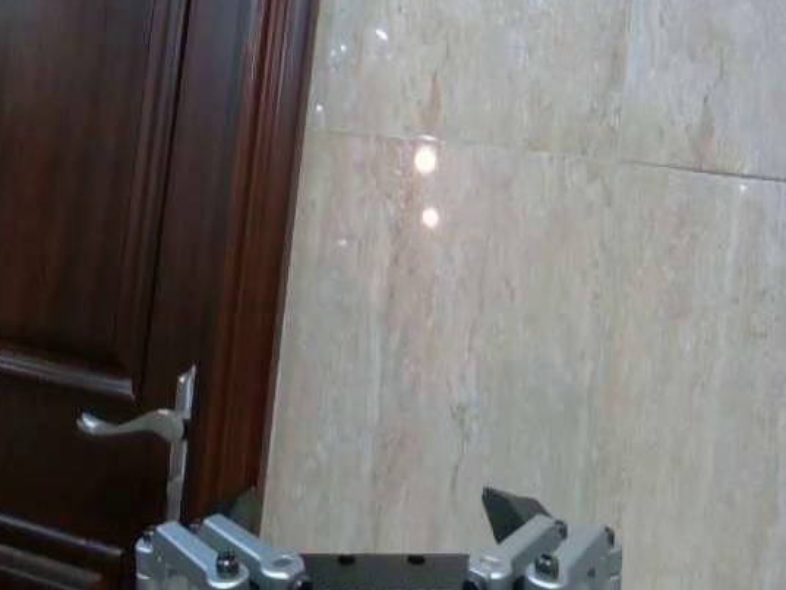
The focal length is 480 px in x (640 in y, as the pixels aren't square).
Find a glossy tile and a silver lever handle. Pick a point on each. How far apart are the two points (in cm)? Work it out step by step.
Glossy tile: at (502, 65), depth ≈ 37.2 cm
Silver lever handle: at (167, 423), depth ≈ 46.8 cm
Difference in the image plane ≈ 37.4 cm
Depth difference = 46.8 - 37.2 = 9.6 cm
Distance = sqrt(difference in the image plane^2 + depth difference^2) = sqrt(37.4^2 + 9.6^2) = 38.6 cm
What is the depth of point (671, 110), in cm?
34.8
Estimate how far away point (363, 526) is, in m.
0.37
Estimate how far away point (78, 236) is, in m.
0.54
